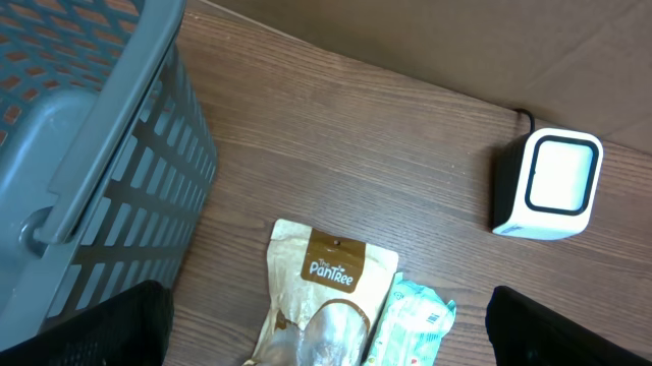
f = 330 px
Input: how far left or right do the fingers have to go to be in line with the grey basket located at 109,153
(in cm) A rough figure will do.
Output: 10 cm to the left
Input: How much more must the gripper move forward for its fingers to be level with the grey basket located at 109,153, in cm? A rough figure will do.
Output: 7 cm
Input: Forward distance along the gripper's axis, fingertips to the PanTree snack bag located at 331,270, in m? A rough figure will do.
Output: 0.22 m
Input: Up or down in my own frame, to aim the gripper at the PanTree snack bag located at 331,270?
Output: down
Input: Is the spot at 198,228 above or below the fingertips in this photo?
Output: above
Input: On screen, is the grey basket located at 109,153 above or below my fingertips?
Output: above
